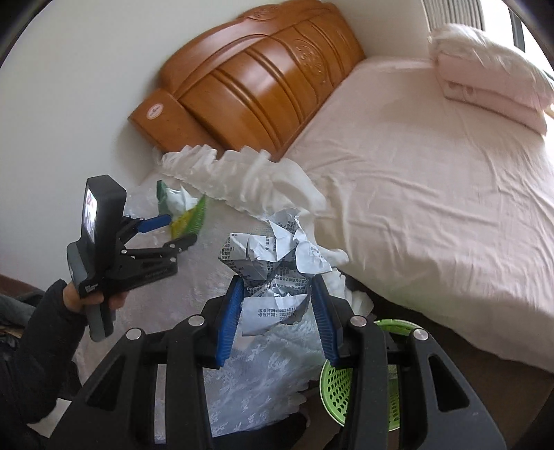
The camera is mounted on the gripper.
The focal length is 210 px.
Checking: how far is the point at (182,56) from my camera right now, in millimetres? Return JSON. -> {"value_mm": 479}
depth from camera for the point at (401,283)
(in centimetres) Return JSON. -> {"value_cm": 44.8}
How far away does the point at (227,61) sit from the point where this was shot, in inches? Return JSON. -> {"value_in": 22.7}
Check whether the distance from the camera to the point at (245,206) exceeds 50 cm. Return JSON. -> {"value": false}
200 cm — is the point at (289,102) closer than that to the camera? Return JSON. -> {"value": true}
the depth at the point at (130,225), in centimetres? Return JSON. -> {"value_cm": 25.2}
